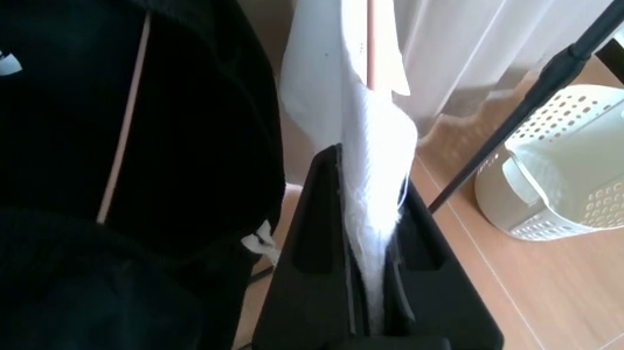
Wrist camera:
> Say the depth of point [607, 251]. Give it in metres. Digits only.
1.10
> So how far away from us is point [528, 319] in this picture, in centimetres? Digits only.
103
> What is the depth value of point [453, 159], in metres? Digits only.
1.24
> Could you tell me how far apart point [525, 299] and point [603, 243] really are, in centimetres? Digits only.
31
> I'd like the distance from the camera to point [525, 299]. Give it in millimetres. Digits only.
1057
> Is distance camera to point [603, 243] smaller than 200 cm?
Yes.
